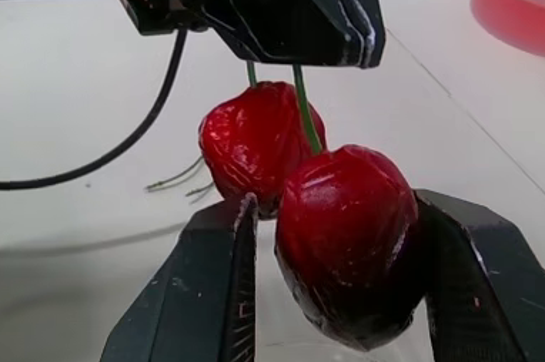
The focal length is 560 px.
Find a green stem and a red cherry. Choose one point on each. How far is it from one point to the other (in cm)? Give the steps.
Green stem: pixel (307, 114), depth: about 10.4 cm
Red cherry: pixel (253, 141), depth: about 10.1 cm
Gap in the image plane: about 1.1 cm
Depth gap = 10.4 - 10.1 = 0.3 cm
Total distance = sqrt(gap in the image plane^2 + depth gap^2) = sqrt(1.1^2 + 0.3^2) = 1.1 cm
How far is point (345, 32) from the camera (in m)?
0.076
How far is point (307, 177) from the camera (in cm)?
8.6
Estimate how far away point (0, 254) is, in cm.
32.2
